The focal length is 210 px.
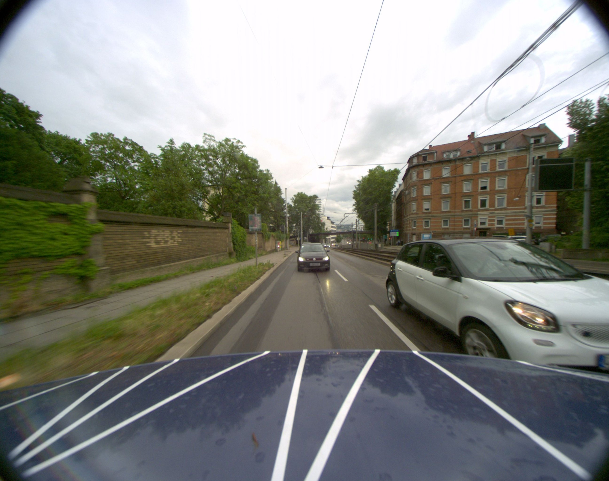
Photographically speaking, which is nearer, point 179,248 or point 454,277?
point 454,277

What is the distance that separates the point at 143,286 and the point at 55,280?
81.6 inches

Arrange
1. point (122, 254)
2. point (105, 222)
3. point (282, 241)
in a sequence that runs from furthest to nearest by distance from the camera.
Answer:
point (282, 241)
point (122, 254)
point (105, 222)

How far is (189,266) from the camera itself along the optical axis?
9905 mm

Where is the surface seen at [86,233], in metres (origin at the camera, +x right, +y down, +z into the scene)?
(-5.45, -0.23, 5.31)

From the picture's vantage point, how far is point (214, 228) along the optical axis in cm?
1206

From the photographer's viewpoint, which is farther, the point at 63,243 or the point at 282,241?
the point at 282,241

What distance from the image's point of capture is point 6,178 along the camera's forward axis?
11269mm

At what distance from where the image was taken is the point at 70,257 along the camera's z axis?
5.11 m

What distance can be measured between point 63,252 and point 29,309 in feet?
4.27

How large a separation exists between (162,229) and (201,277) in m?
2.43

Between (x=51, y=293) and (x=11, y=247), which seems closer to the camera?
(x=11, y=247)

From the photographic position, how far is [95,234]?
5473 mm

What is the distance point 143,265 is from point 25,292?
299cm

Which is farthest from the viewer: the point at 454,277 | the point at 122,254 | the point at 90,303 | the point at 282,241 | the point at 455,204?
the point at 455,204

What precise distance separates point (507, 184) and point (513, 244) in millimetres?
11587

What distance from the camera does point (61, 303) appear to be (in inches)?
194

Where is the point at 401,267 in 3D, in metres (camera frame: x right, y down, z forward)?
(1.83, 0.47, 4.11)

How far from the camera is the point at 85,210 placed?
17.6 ft

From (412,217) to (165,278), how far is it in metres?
47.8

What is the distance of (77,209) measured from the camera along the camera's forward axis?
5.24 meters

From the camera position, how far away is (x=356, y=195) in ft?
208

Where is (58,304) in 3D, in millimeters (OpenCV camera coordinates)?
(-5592, 1404, 4838)
